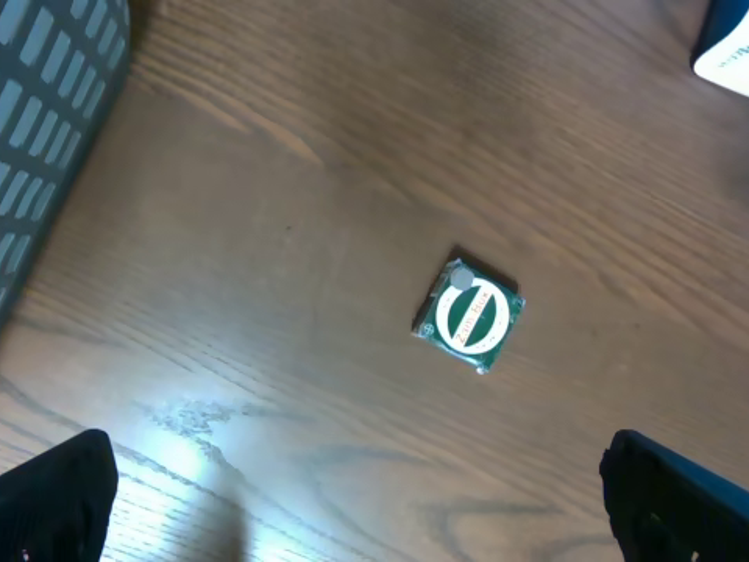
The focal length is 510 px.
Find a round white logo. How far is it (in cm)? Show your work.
Position in the image: (456, 337)
Endpoints: (437, 328), (507, 307)
Size in pixels = sqrt((507 - 437)^2 + (328 - 307)^2) = 73 px
Actual size ≈ 5.6 cm
Depth = focal length * actual size / size in pixels = 510 * 5.6 / 73 = 39.1 cm
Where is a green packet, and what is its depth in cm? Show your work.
Position in the image: (470, 311)
Endpoints: (430, 294), (506, 336)
Size in pixels = sqrt((506 - 430)^2 + (336 - 294)^2) = 87 px
Actual size ≈ 6.6 cm
Depth = focal length * actual size / size in pixels = 510 * 6.6 / 87 = 38.7 cm
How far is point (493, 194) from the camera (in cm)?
40.6
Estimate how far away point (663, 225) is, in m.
0.423
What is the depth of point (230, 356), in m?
0.380
